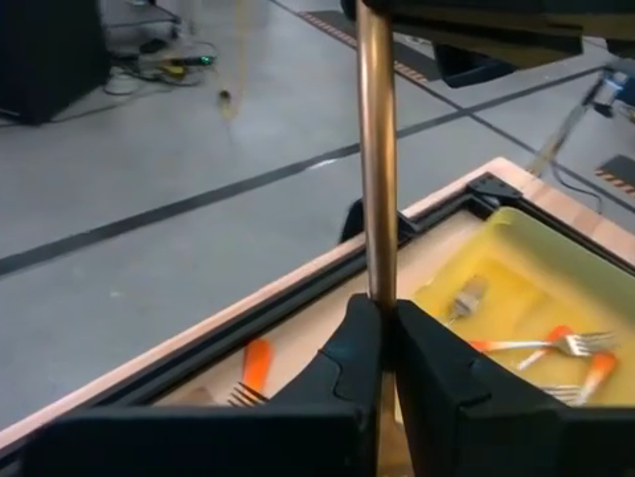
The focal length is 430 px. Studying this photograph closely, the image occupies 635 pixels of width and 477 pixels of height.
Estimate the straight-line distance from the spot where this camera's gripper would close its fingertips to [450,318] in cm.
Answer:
32.8

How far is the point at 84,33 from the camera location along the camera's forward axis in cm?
218.6

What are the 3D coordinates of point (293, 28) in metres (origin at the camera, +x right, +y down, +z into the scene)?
(-0.198, -1.735, 3.571)

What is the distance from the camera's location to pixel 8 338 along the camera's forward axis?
4.104 feet

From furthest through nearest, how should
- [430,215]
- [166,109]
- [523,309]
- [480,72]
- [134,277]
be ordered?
[166,109] > [134,277] > [430,215] > [523,309] > [480,72]

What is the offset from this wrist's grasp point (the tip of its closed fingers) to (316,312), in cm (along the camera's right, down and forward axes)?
(-1.8, 4.8, 29.0)

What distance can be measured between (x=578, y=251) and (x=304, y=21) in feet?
12.56

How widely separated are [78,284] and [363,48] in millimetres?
1548

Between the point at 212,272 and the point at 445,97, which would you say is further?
the point at 445,97

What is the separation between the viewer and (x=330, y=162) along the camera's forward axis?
2.18 m

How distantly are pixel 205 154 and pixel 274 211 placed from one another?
0.51 metres

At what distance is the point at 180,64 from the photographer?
2.73 meters

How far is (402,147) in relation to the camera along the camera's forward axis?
2.41m

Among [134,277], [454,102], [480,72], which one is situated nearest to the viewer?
[480,72]

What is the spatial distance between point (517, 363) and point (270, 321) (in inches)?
9.07

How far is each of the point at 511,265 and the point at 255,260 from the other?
1.21 m

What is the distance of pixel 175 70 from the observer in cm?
265.7

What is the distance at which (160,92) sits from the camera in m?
2.46

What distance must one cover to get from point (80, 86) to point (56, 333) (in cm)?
149.3

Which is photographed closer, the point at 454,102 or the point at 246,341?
the point at 246,341

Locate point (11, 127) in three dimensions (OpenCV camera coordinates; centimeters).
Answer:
(-136.0, -49.2, 199.5)

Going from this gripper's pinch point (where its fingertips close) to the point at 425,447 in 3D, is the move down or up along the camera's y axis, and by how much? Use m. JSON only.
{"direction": "down", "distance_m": 0.017}

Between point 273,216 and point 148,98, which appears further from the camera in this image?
point 148,98

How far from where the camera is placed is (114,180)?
183.4 cm

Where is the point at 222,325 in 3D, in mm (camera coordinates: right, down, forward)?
(-77, 72, 359)

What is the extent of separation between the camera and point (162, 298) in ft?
4.66

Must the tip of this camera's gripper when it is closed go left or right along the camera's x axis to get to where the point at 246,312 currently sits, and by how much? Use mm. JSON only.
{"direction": "left", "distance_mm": 78}
